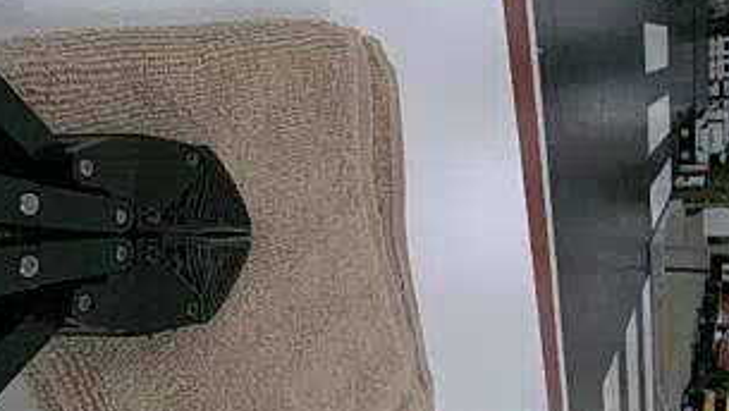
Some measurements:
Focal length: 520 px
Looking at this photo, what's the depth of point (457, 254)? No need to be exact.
Approx. 0.33m

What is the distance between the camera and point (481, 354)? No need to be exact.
Approx. 0.36m

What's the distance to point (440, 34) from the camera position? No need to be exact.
Approx. 0.32m

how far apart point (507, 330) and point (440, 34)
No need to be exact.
Approx. 0.22m

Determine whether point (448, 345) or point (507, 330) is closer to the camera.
Point (448, 345)

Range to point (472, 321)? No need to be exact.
Approx. 0.35m

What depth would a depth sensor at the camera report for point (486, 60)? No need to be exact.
Approx. 0.37m

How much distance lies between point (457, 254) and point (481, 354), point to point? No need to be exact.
Approx. 0.08m

